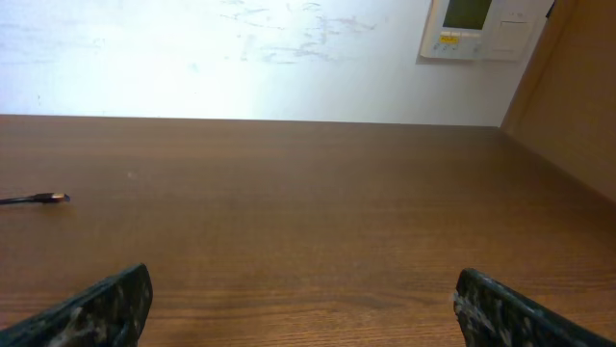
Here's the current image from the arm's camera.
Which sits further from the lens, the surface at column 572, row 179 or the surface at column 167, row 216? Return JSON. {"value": "surface at column 572, row 179"}
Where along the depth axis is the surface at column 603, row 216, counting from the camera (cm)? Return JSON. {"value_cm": 44.5}
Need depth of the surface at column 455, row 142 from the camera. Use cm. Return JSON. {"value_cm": 62.4}
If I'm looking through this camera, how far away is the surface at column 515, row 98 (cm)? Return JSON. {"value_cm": 66.6}
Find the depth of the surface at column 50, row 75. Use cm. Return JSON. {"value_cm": 52.5}
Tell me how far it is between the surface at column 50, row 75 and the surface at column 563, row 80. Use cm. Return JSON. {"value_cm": 90.3}
